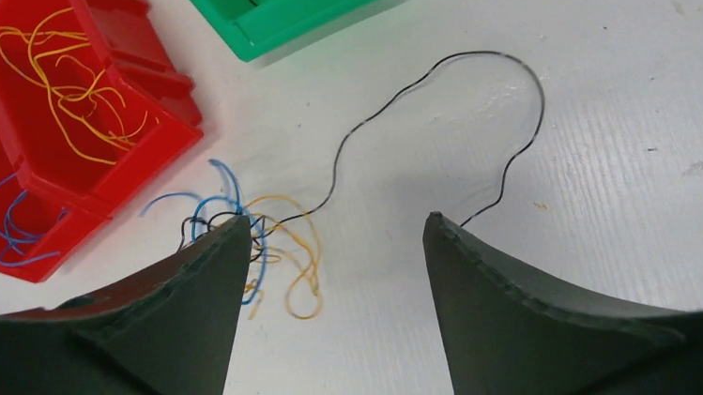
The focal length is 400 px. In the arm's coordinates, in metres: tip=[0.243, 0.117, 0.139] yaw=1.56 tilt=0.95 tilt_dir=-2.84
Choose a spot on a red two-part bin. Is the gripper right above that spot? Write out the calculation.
Red two-part bin: at (4, 141)
Where the gripper would land: (413, 199)
Gap right in the picture ≈ -0.304 m
Gap up in the picture ≈ 0.044 m
Picture right, in the arm's axes = (cos(yaw), sin(yaw)) = (cos(1.56), sin(1.56)) = (0.011, 1.000)
Picture up, in the arm's axes = (-sin(yaw), cos(yaw)) = (-1.000, 0.011)
Move = gap right × picture right + gap up × picture up = -0.304 × (0.011, 1.000) + 0.044 × (-1.000, 0.011) = (-0.047, -0.304) m
Goal = tip + move = (0.243, 0.117) + (-0.047, -0.304) = (0.196, -0.187) m
Length of the move = √((-0.047)² + (-0.304)²) = 0.308 m
Lined up (within 0.02 m)? 0.308 ≥ 0.02, so no
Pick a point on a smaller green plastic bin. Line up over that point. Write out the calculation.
Smaller green plastic bin: at (258, 17)
Where the gripper would land: (413, 199)
Gap right in the picture ≈ -0.089 m
Gap up in the picture ≈ 0.118 m
Picture right, in the arm's axes = (cos(yaw), sin(yaw)) = (cos(1.56), sin(1.56)) = (0.011, 1.000)
Picture up, in the arm's axes = (-sin(yaw), cos(yaw)) = (-1.000, 0.011)
Move = gap right × picture right + gap up × picture up = -0.089 × (0.011, 1.000) + 0.118 × (-1.000, 0.011) = (-0.119, -0.088) m
Goal = tip + move = (0.243, 0.117) + (-0.119, -0.088) = (0.124, 0.029) m
Length of the move = √((-0.119)² + (-0.088)²) = 0.148 m
Lined up already (within 0.02 m)? 0.148 ≥ 0.02, so no
